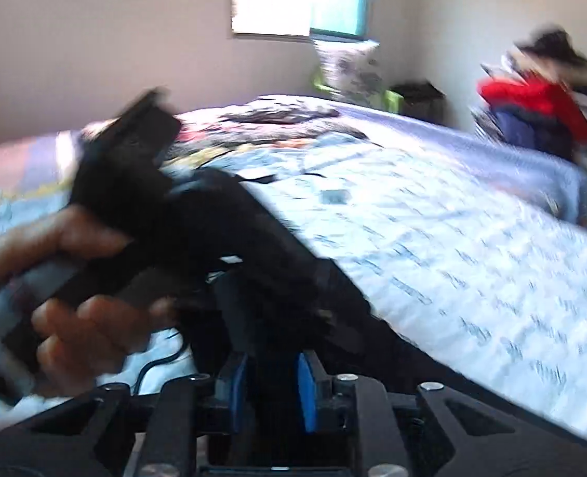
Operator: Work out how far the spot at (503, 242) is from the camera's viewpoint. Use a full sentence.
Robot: Seen from the camera, the spot at (503, 242) lies at a depth of 1.8 ft.
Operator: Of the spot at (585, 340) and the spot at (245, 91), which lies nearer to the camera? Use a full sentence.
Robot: Measured from the camera, the closer of the spot at (585, 340) and the spot at (245, 91) is the spot at (585, 340).
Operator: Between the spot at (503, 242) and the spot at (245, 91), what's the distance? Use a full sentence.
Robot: From the spot at (503, 242) to the spot at (245, 91) it is 7.0 ft.
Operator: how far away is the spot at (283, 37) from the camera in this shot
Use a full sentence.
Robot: From the lens, the spot at (283, 37) is about 7.6 ft away.
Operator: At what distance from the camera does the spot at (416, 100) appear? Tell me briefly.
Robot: The spot at (416, 100) is at a depth of 9.0 ft.
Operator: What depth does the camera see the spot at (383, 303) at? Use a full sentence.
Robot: The spot at (383, 303) has a depth from the camera of 1.3 ft.
